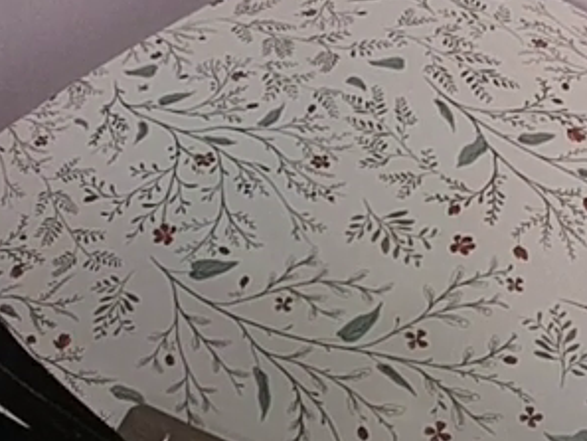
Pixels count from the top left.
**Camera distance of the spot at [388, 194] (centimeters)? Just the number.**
47.5

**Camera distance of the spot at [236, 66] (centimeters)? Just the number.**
59.9

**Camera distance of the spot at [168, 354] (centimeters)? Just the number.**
41.1

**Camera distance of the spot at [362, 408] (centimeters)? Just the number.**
37.1

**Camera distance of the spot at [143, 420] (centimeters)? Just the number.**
36.3

